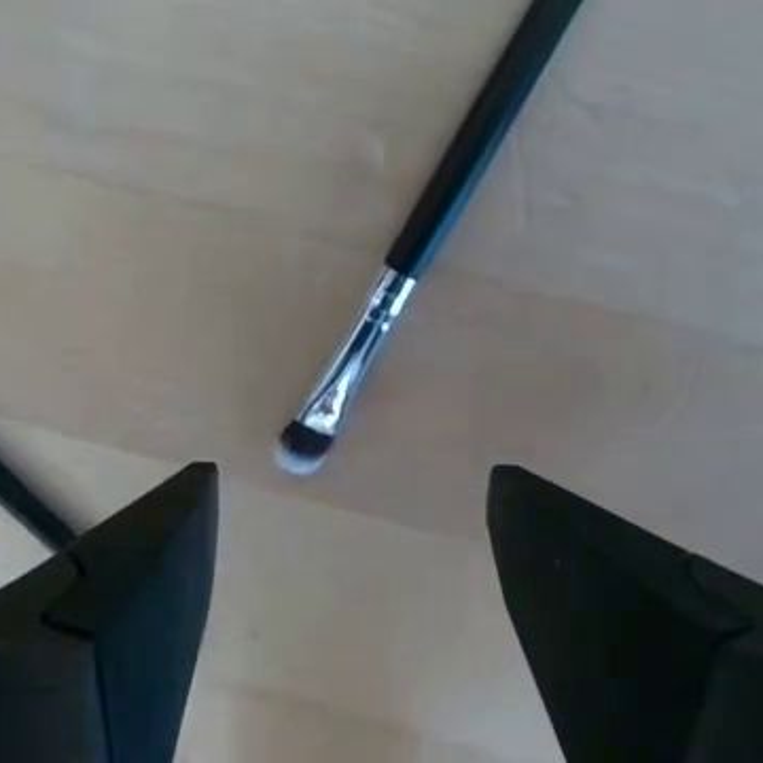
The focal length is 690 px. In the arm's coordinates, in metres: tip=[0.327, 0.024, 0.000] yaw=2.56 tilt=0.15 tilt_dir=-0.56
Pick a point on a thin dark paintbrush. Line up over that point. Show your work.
Thin dark paintbrush: at (437, 202)
Spot straight below the gripper: (366, 459)
Offset right in the image ≈ 0.010 m
Offset up in the image ≈ 0.043 m
Image right, in the arm's axes = (cos(yaw), sin(yaw)) = (cos(2.56), sin(2.56)) = (-0.836, 0.549)
Image up, in the arm's axes = (-sin(yaw), cos(yaw)) = (-0.549, -0.836)
Move = offset right × image right + offset up × image up = 0.010 × (-0.836, 0.549) + 0.043 × (-0.549, -0.836) = (-0.032, -0.030) m
New position = tip + move = (0.327, 0.024) + (-0.032, -0.030) = (0.295, -0.006) m
Length of the move = √((-0.032)² + (-0.030)²) = 0.044 m
Lined up before moving (within 0.02 m)? 0.044 ≥ 0.02, so no
